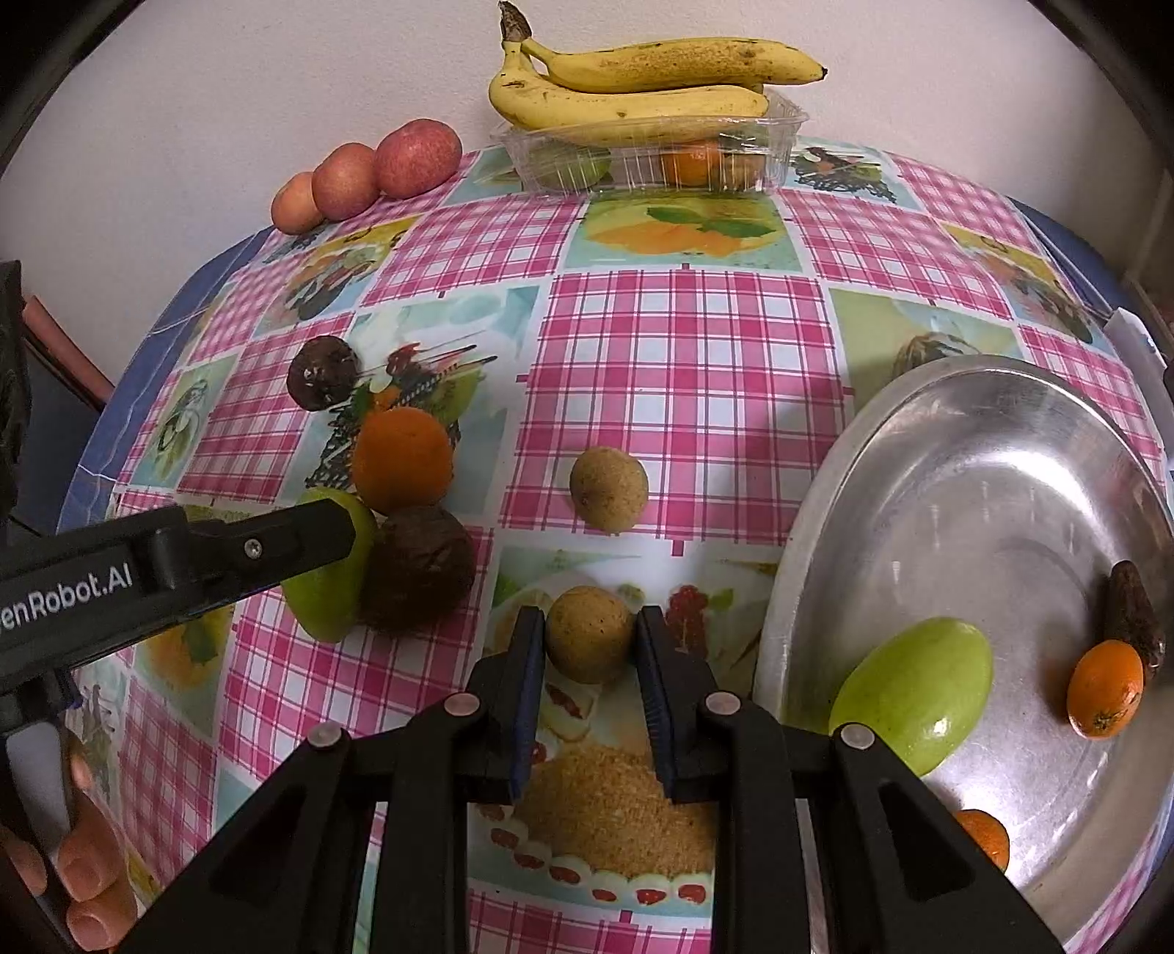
If a depth image from this camera shows near things brighter, would the green fruit at (919, 690) appear darker than the orange fruit at (401, 465)? -> No
Suppose a robot labels objects in order along a horizontal pass, and the small round tan-brown fruit at (609, 481) gets a later label than the orange fruit at (401, 465). Did it start at the right or left? -> Left
Which direction, right or left, would the orange fruit at (401, 465) need to go to end up on the other side of the green fruit at (919, 690) as seen by the camera? -> Right
Sweeping your eyes across this photo in one direction, from which side, right or left, should you start so that the small round tan-brown fruit at (609, 481) is seen before the green fruit at (919, 690)? -> Left
Suppose both were swapped for identical balls at the same spots. Which ball would appear tinier, the orange fruit at (401, 465) or the green fruit at (919, 690)? -> The orange fruit
